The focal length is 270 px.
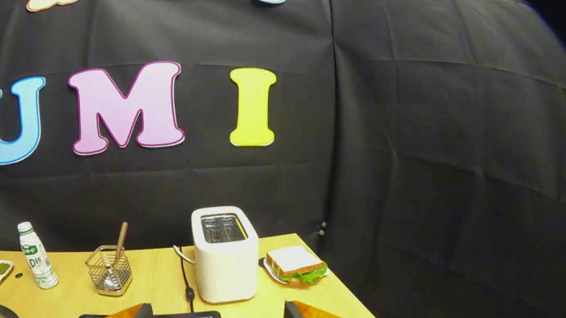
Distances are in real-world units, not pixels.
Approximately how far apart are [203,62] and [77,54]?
0.450m

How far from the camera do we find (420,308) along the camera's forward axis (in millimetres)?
751

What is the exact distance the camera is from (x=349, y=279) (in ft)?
3.413

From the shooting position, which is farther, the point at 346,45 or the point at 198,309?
the point at 346,45

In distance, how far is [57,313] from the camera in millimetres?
305

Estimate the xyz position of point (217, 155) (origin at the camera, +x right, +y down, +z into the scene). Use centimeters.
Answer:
(-22.6, -1.6, 88.5)

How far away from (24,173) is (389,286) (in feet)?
4.825

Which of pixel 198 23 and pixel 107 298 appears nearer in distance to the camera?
pixel 107 298

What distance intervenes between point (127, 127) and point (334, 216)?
36.54 inches

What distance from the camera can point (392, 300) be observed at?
0.858 meters

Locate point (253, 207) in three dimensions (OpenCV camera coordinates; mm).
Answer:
(-110, 211, 977)

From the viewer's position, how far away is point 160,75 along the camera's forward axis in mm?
759

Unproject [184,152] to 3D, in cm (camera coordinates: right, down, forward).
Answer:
(-32.8, -3.1, 82.9)

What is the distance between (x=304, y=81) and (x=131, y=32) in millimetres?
681

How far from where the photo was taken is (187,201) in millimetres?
853

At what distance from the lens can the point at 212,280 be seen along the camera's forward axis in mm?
447

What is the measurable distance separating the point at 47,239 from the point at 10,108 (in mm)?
574

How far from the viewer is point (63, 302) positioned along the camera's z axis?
1.137ft

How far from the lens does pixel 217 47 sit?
84.2 centimetres

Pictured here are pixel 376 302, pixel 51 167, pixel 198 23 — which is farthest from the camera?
pixel 376 302

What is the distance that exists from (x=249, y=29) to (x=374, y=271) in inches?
46.85

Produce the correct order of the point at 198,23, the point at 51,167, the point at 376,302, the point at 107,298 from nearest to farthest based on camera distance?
the point at 107,298, the point at 51,167, the point at 198,23, the point at 376,302

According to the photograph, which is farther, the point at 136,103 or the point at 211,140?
the point at 211,140
